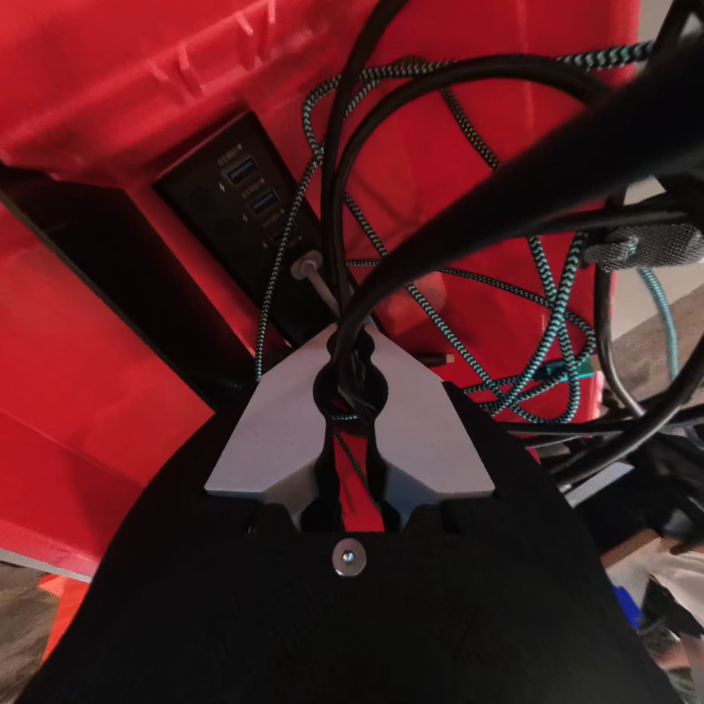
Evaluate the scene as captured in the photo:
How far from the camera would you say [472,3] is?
3.48 inches

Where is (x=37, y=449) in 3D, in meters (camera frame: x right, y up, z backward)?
(-0.177, -0.055, -0.167)

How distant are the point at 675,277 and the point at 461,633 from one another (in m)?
0.389

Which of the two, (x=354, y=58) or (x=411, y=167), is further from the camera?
(x=411, y=167)

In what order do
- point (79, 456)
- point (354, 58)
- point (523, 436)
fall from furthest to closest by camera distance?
point (79, 456) > point (523, 436) > point (354, 58)

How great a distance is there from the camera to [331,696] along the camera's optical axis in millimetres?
37

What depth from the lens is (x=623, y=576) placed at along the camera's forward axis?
1.038 metres

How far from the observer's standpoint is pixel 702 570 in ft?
3.324

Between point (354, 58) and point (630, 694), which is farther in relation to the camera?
point (354, 58)

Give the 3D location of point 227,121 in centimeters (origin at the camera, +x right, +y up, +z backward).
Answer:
(-5.1, 9.5, -12.1)

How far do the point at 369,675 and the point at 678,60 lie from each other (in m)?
0.072

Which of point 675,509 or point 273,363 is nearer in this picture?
point 273,363

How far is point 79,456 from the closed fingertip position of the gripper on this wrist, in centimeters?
18.9

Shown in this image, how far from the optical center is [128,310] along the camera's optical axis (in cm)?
8.8

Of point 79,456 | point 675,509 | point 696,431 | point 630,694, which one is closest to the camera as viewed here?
point 630,694

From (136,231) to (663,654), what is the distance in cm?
211.3

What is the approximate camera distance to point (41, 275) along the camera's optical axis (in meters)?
0.139

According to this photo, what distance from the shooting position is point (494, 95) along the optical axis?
10.2cm

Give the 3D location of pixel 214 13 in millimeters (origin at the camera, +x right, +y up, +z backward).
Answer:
(-29, 72, -63)

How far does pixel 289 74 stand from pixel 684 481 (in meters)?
1.841

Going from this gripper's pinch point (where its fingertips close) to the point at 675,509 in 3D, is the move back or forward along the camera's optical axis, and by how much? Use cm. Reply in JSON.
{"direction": "forward", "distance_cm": 95.8}

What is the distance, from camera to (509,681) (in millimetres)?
38

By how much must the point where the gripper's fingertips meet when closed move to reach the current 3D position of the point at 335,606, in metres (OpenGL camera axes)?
(-0.002, -0.052, 0.109)

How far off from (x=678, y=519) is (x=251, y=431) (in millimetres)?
1710

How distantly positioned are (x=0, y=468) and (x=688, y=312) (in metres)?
2.421

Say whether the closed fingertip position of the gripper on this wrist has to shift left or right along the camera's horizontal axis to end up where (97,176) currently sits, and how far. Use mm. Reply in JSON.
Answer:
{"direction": "left", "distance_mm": 87}

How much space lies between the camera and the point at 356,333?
0.289ft
